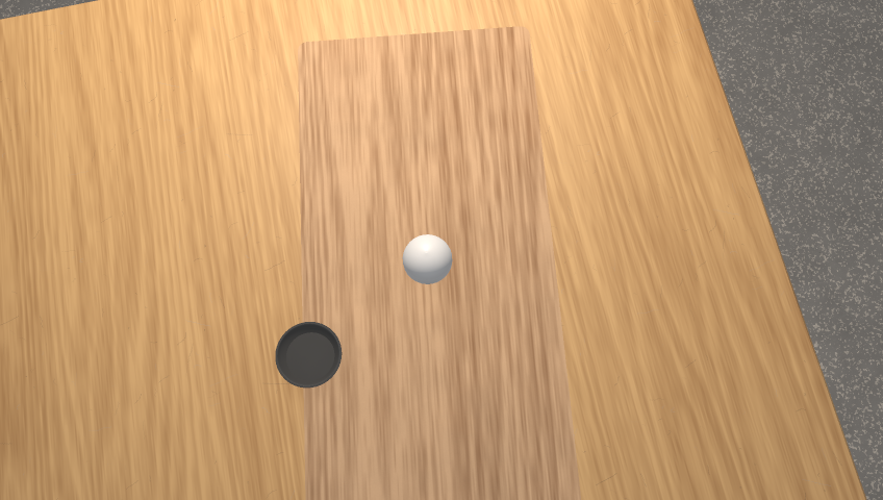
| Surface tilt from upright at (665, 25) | 90 deg |
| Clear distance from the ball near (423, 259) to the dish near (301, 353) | 0.07 m |
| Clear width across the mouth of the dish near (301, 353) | 0.05 m |
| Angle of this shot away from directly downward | 18 deg |
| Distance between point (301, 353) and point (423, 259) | 0.12 m |
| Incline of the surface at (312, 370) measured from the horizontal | 0 deg |
